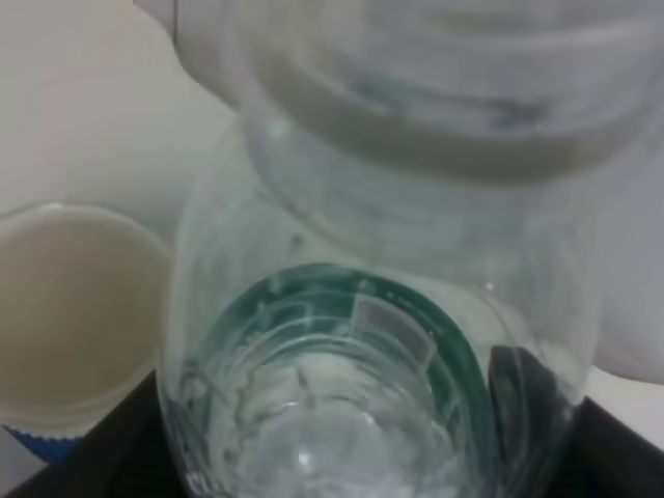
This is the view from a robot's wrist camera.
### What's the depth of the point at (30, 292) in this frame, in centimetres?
21.9 cm

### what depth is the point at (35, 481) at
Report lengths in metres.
0.091 m

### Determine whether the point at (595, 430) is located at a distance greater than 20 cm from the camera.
no

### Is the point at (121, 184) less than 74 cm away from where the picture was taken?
yes

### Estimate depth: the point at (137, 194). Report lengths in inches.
13.5 in

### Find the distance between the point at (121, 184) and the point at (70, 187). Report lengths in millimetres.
26 mm

